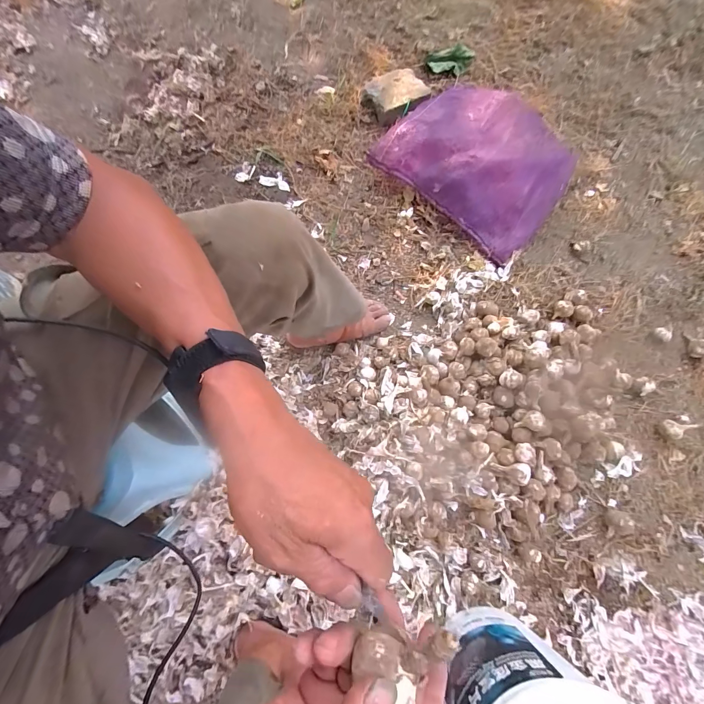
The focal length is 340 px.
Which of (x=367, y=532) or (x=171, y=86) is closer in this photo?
(x=367, y=532)

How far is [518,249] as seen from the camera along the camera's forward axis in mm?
848

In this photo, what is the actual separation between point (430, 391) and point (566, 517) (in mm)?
366

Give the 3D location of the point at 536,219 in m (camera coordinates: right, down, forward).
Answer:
(0.472, -0.338, 0.856)

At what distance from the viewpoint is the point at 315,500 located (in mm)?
194

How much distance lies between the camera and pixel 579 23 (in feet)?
3.57

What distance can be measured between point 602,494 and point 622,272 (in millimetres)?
537

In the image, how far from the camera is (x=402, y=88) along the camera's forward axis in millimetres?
932

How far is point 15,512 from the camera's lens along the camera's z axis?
224mm

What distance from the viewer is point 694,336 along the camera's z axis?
79.4 cm

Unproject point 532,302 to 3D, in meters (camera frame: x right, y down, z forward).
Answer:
(0.436, -0.120, 0.812)

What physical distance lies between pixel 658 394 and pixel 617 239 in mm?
403

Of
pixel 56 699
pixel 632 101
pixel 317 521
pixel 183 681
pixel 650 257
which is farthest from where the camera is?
pixel 632 101

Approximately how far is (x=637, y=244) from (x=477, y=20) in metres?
0.89

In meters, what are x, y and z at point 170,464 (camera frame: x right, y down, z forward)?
(-0.300, 0.186, 0.555)

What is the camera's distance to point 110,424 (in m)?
0.36

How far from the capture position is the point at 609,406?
709 millimetres

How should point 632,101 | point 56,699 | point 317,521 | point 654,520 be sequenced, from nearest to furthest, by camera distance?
point 317,521 < point 56,699 < point 654,520 < point 632,101

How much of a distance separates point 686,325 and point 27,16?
218.5 cm

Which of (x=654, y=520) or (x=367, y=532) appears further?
(x=654, y=520)

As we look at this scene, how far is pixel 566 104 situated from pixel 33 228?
4.309 ft

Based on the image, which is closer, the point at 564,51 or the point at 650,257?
the point at 650,257

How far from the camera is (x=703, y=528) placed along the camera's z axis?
68.2cm
